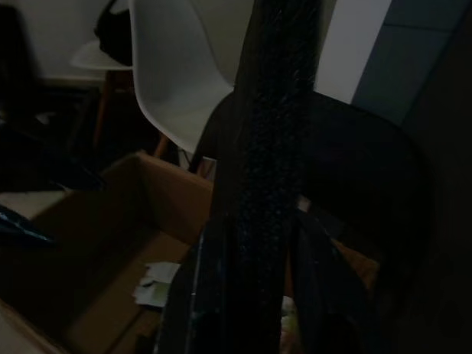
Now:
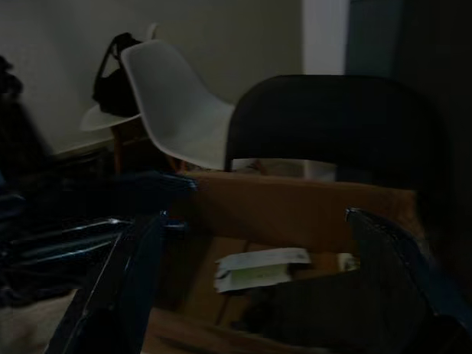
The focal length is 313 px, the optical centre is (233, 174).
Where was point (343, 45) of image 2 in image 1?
[363, 68]
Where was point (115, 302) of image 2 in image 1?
on the gripper
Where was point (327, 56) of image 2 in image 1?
[342, 73]
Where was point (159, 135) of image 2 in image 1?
[145, 97]
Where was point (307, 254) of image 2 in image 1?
hidden
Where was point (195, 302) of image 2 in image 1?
[104, 305]
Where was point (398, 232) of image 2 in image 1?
on the gripper
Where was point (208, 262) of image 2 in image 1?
[137, 262]
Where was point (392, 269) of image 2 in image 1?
on the gripper
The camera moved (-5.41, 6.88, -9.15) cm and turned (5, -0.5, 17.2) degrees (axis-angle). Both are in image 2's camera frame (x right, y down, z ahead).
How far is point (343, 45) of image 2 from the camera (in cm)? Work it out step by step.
Match in image 1: (363, 68)
Lens distortion: small
Corrected for the turn = (363, 68) rotated by (-5, 0.5, -17.2) degrees = (330, 64)
Disparity in y = 64 - 45 = 19 px
Pixels from centre = 64 - 174 = -110 px
Depth = (focal length · move down - pixels from centre · move ahead) / disparity = (313 · 6.88 - (-110) · (-9.15)) / 19 = (2153.44 - 1006.5) / 19 = 1146.94 / 19 = 60.4 cm
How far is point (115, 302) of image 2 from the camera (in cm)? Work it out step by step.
Match in image 1: it moves with the camera, so can't triangulate
Depth ≈ 6.7 cm
